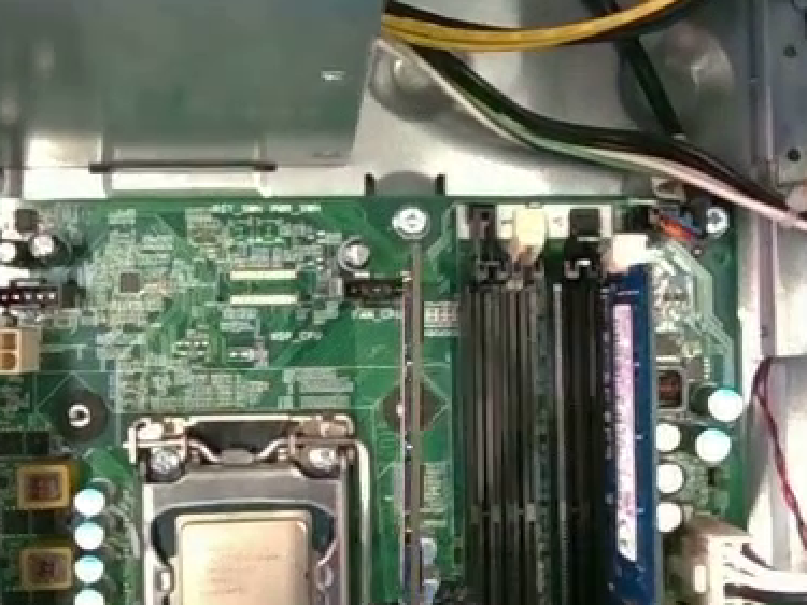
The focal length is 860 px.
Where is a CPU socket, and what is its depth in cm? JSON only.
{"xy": [257, 528], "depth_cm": 19.0}
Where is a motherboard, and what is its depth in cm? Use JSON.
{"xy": [65, 474], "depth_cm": 18.7}
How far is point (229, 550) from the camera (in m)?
0.190
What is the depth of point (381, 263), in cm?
19.9
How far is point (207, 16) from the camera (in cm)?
10.5
